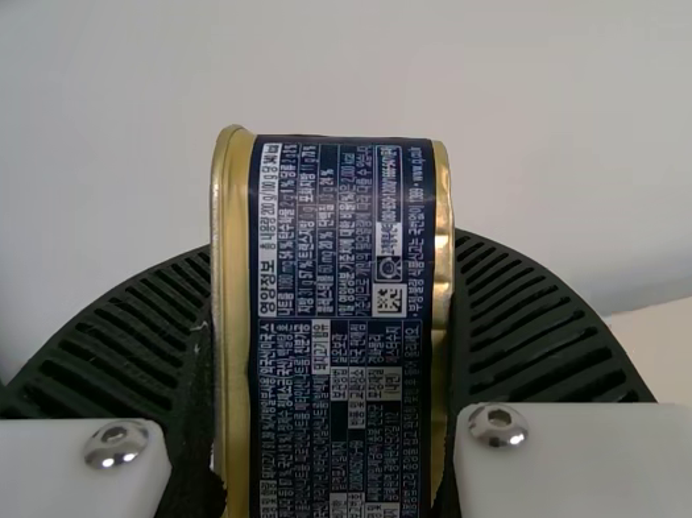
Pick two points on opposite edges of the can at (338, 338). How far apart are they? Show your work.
True span: about 4.4 cm
Edges: (215, 338), (444, 338)
Span in pixels = 444 - 215 = 229 px
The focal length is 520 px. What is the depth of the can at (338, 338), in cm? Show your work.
Distance = focal length * true span / span in pixels = 520 * 4.4 / 229 = 10.0 cm
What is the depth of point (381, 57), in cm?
38.6
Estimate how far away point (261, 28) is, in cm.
34.9
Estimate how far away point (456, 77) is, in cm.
41.3
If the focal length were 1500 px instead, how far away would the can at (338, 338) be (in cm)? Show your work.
Distance = focal length * true span / span in pixels = 1500 * 4.4 / 229 = 28.8 cm
